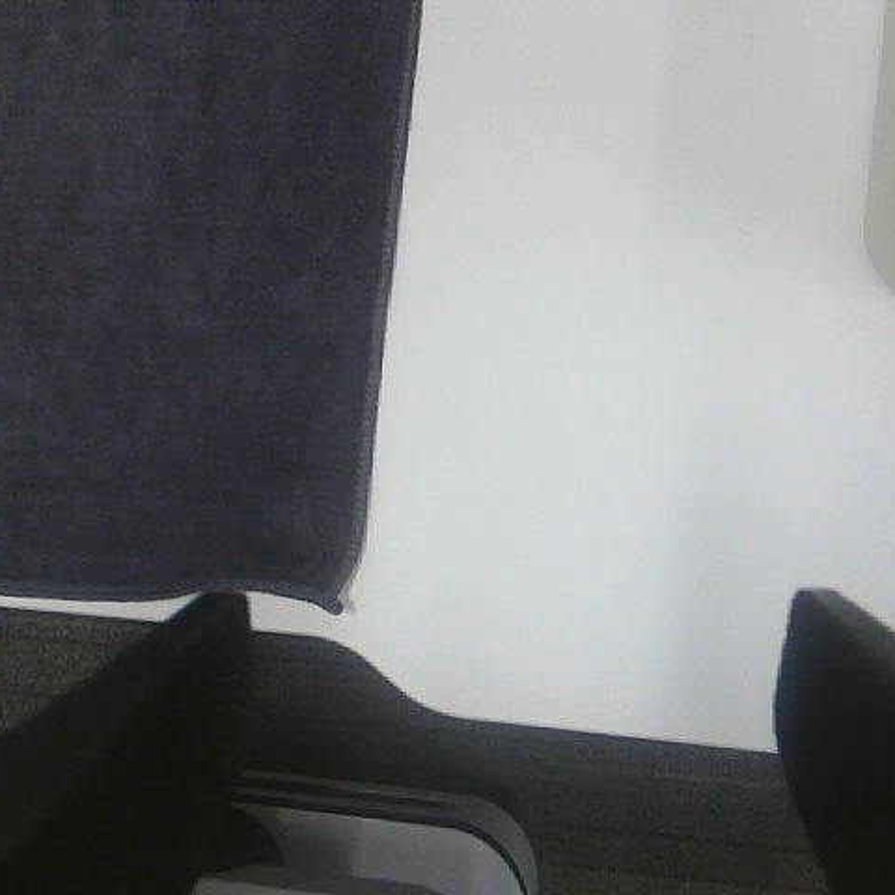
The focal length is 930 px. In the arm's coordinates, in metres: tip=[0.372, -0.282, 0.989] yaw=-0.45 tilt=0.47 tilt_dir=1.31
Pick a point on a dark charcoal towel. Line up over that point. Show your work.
Dark charcoal towel: pixel (161, 181)
Where the gripper would land: (560, 555)
Error right in the image: about -0.179 m
Error up in the image: about 0.164 m
Image right, in the arm's axes = (cos(yaw), sin(yaw)) = (cos(-0.45), sin(-0.45)) = (0.900, -0.435)
Image up, in the arm's axes = (-sin(yaw), cos(yaw)) = (0.435, 0.900)
Move = error right * image right + error up * image up = -0.179 * (0.900, -0.435) + 0.164 * (0.435, 0.900) = (-0.090, 0.225) m
Target = tip + move = (0.372, -0.282) + (-0.090, 0.225) = (0.282, -0.057) m
Distance to move = sqrt((-0.090)^2 + 0.225^2) = 0.242 m
Lined up before the move (within 0.02 m)? 0.242 >= 0.02, so no
